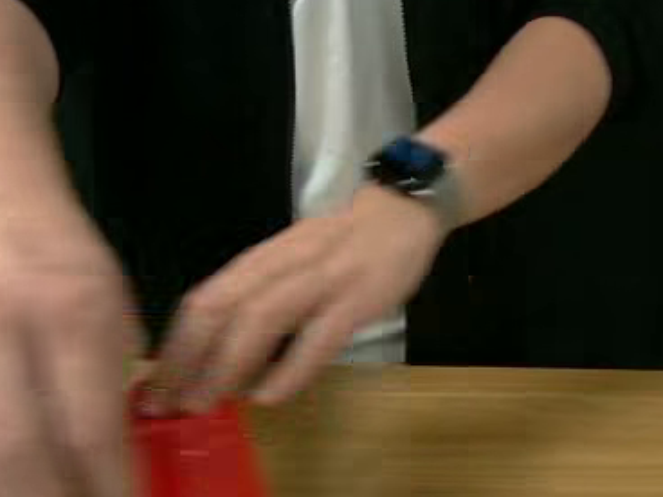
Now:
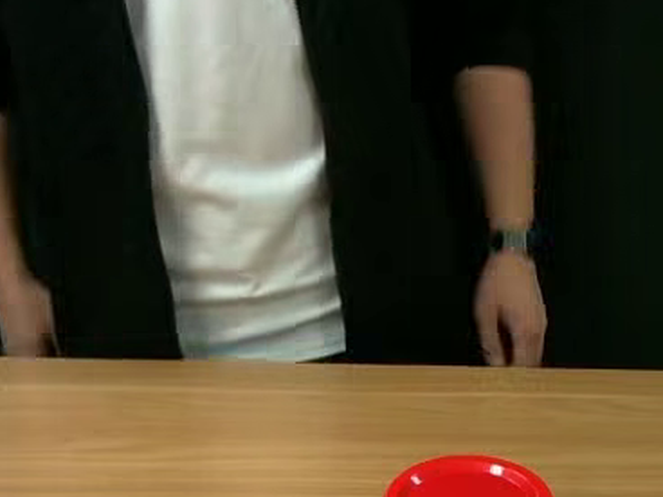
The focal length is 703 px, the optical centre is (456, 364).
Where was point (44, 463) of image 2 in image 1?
hidden
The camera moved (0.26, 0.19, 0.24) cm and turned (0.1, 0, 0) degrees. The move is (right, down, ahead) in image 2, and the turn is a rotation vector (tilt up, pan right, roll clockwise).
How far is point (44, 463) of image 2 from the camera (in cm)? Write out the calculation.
In image 1: hidden, so can't triangulate
Depth by eye ≈ 48.6 cm
